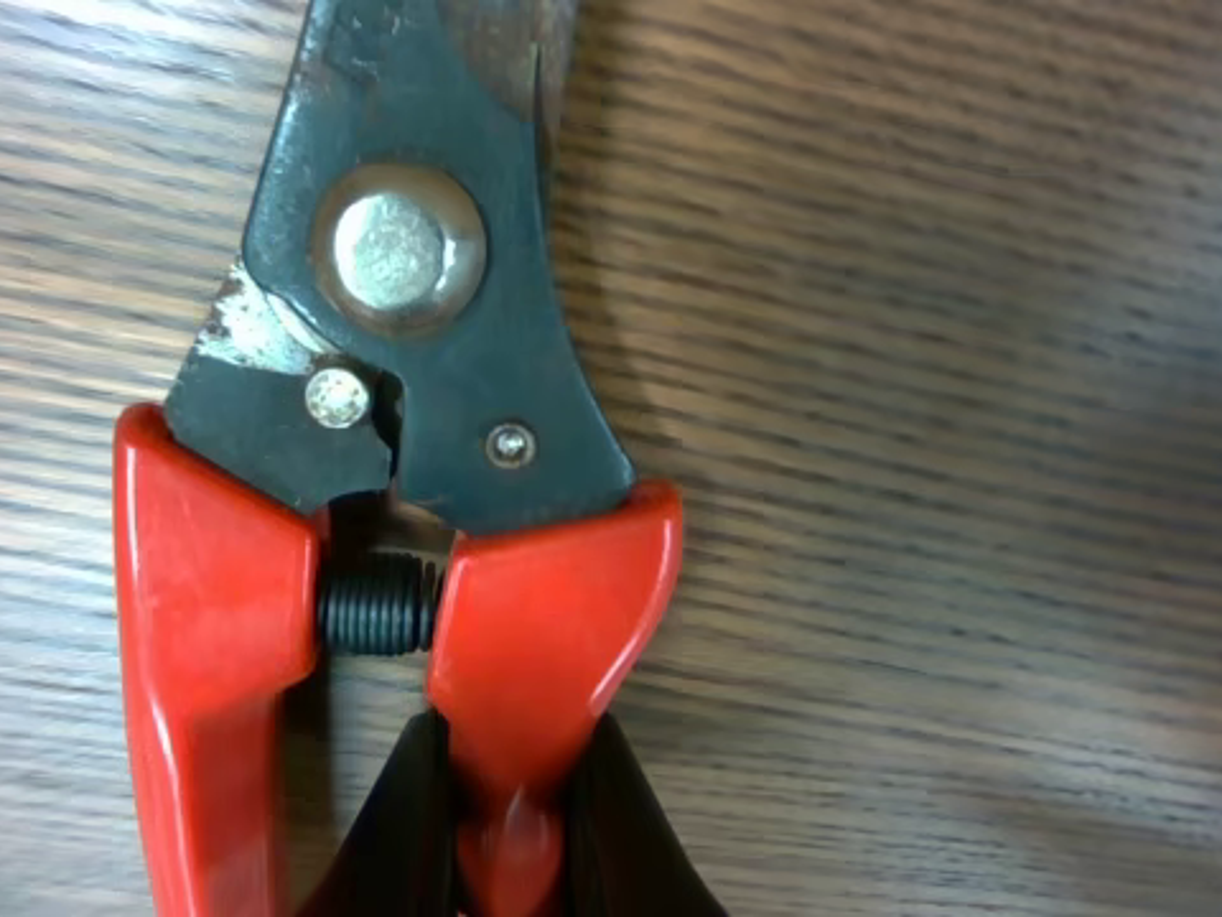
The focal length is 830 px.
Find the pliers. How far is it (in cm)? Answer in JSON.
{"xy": [380, 385], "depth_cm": 7.4}
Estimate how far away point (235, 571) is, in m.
0.076
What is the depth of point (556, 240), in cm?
7.7
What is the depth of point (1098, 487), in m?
0.086
